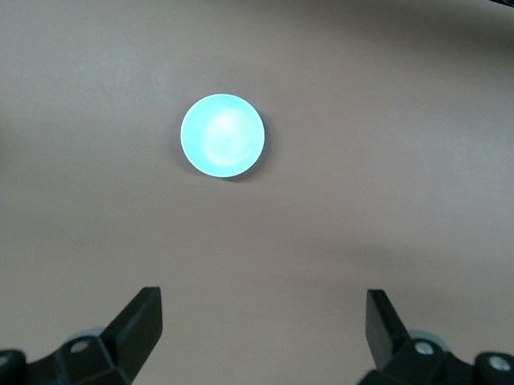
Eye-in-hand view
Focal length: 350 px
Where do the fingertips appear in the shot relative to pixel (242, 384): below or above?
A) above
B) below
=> A
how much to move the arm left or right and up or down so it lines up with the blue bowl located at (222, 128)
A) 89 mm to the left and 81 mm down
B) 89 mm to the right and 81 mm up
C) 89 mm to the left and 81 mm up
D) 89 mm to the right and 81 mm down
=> C
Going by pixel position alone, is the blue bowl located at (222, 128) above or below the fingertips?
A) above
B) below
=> A
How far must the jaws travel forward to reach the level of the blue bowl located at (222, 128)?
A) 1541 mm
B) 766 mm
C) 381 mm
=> C
